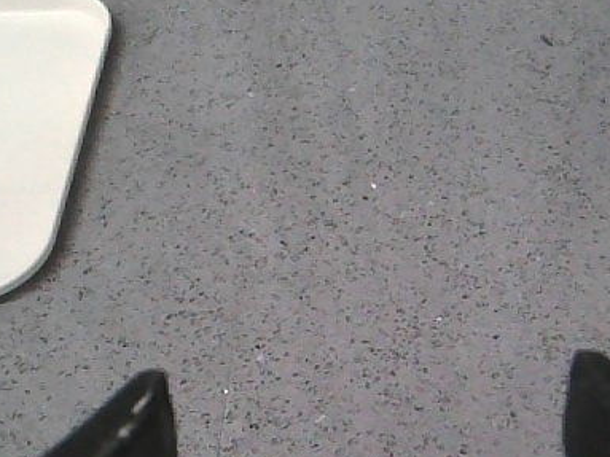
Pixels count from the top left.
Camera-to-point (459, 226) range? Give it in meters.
0.389 m
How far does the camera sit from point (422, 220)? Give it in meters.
0.394 m
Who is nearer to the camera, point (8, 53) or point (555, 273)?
Point (555, 273)
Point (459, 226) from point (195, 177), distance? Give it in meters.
0.142 m
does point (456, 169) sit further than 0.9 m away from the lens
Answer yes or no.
No
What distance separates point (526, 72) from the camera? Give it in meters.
0.451 m
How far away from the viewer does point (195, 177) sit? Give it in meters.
0.421 m
